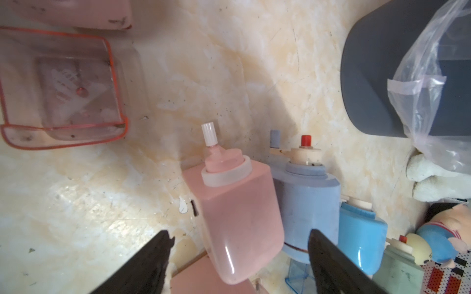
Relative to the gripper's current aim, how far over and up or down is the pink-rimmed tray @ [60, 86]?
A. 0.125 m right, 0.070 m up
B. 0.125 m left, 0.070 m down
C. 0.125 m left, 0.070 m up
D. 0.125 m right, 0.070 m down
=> C
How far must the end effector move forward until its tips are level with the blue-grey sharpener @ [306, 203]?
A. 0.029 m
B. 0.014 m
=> A
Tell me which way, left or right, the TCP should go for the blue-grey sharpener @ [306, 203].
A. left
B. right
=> B
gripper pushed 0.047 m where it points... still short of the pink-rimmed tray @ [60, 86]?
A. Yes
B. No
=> A
